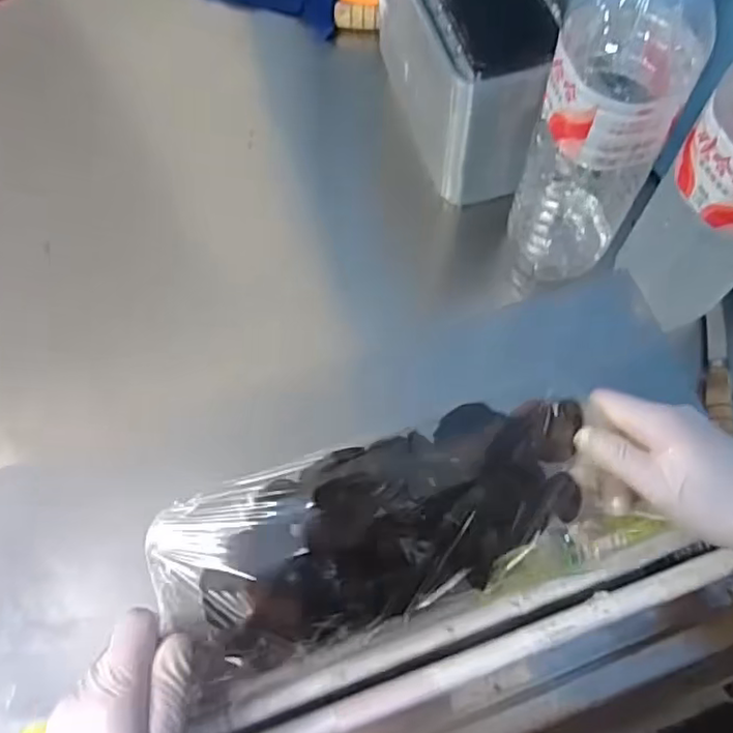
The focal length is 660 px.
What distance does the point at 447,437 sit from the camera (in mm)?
348

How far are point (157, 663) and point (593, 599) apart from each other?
0.829 feet

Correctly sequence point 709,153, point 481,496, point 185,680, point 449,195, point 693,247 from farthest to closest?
point 449,195 > point 693,247 > point 709,153 > point 481,496 > point 185,680

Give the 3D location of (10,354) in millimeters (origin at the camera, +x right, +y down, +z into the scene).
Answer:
(-317, -8, 616)

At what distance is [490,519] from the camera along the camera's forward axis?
35.1cm

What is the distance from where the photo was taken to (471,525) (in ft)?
1.148

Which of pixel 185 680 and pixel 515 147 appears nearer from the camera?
pixel 185 680

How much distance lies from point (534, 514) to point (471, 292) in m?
0.445

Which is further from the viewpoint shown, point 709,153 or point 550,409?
point 709,153

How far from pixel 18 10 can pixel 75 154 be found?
0.184 metres

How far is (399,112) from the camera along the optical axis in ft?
2.416

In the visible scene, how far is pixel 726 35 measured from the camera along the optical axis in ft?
1.871

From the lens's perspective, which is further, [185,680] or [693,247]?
[693,247]

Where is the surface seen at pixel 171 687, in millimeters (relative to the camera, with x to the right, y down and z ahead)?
(-91, 152, 310)

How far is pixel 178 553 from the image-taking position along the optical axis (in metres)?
0.329

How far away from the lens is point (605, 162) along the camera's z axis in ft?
1.615

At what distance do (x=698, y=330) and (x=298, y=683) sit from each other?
20.02 inches

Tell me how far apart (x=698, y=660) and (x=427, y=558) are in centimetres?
18.4

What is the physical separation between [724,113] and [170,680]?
479mm

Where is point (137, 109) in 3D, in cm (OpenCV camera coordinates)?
(-33.1, -37.3, 100.8)

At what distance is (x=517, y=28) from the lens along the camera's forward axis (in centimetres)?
70.1

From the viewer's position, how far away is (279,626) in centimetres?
32.6

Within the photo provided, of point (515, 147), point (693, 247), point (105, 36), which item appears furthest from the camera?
point (105, 36)
